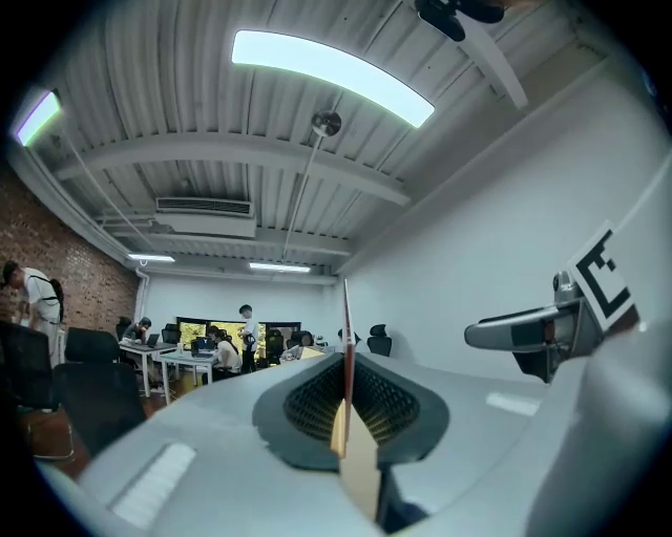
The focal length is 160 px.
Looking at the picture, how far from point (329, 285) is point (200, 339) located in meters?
3.124

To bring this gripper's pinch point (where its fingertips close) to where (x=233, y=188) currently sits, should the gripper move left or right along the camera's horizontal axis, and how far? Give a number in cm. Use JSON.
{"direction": "left", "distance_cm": 138.6}

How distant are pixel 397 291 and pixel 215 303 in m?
4.013

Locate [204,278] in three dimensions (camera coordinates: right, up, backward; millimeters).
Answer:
(-3383, -125, -3222)

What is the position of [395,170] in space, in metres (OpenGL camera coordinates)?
(0.641, 1.221, -1.631)

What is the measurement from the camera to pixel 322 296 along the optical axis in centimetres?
443.9

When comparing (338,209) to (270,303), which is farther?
(270,303)

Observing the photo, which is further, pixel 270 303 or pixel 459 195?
pixel 270 303

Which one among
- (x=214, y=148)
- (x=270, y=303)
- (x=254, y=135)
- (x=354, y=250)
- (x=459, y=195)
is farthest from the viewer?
(x=270, y=303)

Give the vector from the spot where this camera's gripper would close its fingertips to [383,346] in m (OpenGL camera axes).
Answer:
(0.553, -0.911, -1.834)

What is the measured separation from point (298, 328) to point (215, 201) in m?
3.457

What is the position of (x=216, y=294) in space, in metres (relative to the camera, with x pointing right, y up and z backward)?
(-3.039, -0.510, -3.299)

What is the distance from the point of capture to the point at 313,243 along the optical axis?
2828 mm

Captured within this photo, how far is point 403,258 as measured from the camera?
2036 mm

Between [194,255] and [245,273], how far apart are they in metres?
1.495

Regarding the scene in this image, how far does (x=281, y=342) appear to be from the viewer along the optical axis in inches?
150.19

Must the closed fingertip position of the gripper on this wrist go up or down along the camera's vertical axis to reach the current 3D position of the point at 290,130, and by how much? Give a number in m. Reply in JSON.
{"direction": "up", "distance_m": 1.400}

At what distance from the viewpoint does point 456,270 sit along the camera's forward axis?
1.365 m

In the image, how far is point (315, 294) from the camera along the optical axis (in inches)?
171.49

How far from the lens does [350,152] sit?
1.434m

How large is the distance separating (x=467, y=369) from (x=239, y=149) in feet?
9.252

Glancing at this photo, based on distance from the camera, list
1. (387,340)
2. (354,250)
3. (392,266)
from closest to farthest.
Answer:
(387,340), (392,266), (354,250)

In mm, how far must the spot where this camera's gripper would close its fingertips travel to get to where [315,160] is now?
1619

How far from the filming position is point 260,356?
3.514 m

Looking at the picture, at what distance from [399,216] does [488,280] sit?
1.297 m

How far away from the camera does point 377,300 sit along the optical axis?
247.5 cm

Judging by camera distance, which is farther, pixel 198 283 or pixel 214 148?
pixel 198 283
